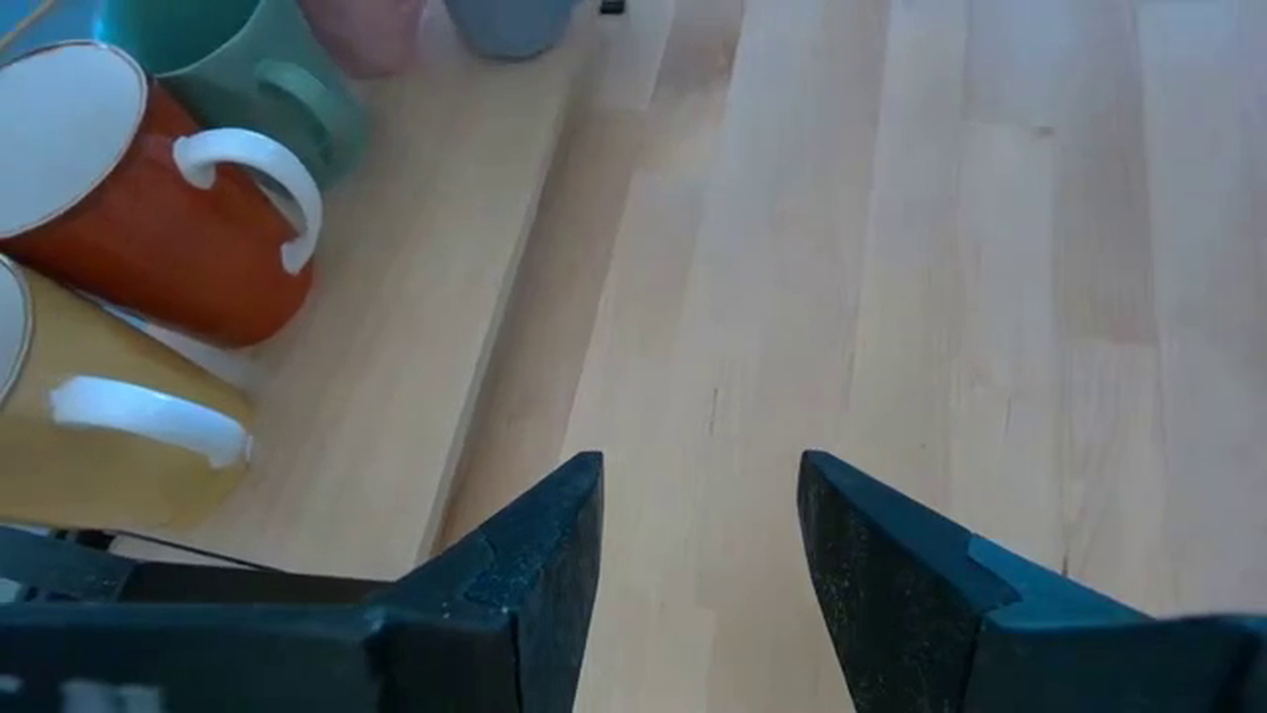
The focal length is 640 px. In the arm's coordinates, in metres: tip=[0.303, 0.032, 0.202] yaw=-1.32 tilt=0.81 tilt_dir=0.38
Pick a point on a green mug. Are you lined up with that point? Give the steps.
Green mug: pixel (230, 52)
Spot straight below the gripper: (723, 597)
Error right in the image ≈ -0.197 m
Error up in the image ≈ 0.210 m
Image right, in the arm's axes = (cos(yaw), sin(yaw)) = (cos(-1.32), sin(-1.32)) = (0.248, -0.969)
Image up, in the arm's axes = (-sin(yaw), cos(yaw)) = (0.969, 0.248)
Move = error right · image right + error up · image up = -0.197 · (0.248, -0.969) + 0.210 · (0.969, 0.248) = (0.155, 0.243) m
Goal = tip + move = (0.303, 0.032) + (0.155, 0.243) = (0.458, 0.275) m
Distance to move = √(0.155² + 0.243²) = 0.288 m
Lined up (within 0.02 m)? 0.288 ≥ 0.02, so no
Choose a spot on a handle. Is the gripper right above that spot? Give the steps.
Handle: pixel (212, 147)
Spot straight below the gripper: (723, 597)
Error right in the image ≈ -0.183 m
Error up in the image ≈ 0.150 m
Image right, in the arm's axes = (cos(yaw), sin(yaw)) = (cos(-1.32), sin(-1.32)) = (0.248, -0.969)
Image up, in the arm's axes = (-sin(yaw), cos(yaw)) = (0.969, 0.248)
Move = error right · image right + error up · image up = -0.183 · (0.248, -0.969) + 0.150 · (0.969, 0.248) = (0.100, 0.215) m
Goal = tip + move = (0.303, 0.032) + (0.100, 0.215) = (0.403, 0.247) m
Distance to move = √(0.100² + 0.215²) = 0.237 m
Lined up (within 0.02 m)? 0.237 ≥ 0.02, so no
